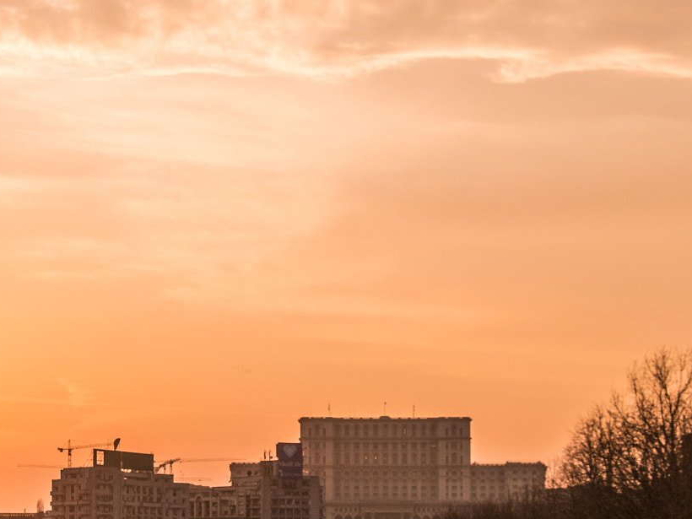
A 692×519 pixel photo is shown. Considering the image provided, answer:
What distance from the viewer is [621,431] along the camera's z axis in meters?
78.7

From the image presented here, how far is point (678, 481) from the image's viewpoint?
193 feet

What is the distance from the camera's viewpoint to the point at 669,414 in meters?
70.6

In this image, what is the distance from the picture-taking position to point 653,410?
75154 mm
